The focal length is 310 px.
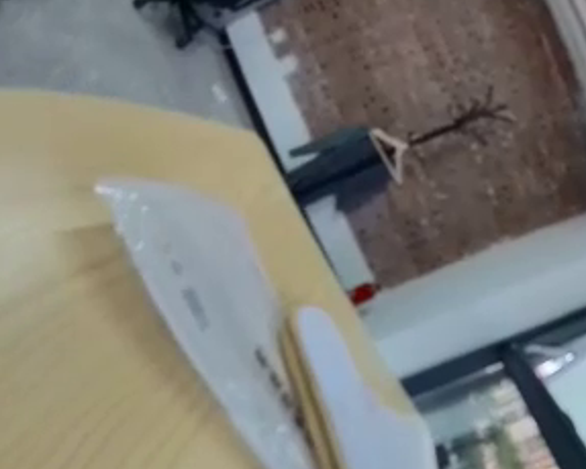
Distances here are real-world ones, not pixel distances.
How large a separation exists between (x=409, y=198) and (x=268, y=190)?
7.201 feet

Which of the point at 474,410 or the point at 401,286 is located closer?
the point at 474,410

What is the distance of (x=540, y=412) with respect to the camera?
68.8 centimetres

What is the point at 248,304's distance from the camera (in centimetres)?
26.3

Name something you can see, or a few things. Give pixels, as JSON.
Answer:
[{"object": "bag", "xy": [203, 298]}]

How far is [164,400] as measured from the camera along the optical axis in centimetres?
15.8

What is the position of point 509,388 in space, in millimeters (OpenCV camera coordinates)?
(981, 697, 1064)

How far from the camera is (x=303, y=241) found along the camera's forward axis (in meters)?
0.452

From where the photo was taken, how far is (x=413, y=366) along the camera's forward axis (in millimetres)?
1357

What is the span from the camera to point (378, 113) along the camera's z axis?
2.478 metres

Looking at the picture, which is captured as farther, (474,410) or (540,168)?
(540,168)

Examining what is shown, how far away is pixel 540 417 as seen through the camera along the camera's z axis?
26.39 inches

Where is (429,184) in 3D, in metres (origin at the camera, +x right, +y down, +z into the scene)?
(1.024, -0.444, 2.353)

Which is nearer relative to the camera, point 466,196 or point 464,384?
point 464,384

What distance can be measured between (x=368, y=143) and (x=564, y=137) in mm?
1609

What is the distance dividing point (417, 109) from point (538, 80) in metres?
1.024

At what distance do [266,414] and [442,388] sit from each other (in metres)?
1.456

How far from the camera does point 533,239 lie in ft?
6.064
